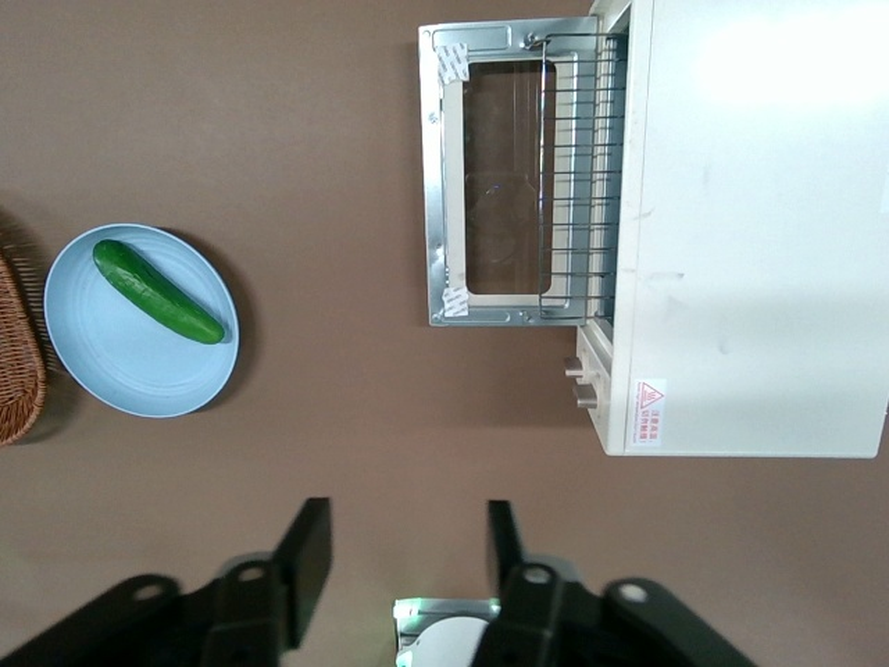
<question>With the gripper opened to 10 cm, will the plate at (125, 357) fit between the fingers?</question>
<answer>nope</answer>
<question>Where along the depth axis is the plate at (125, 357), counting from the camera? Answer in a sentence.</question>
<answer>The plate at (125, 357) has a depth from the camera of 62.7 cm.</answer>
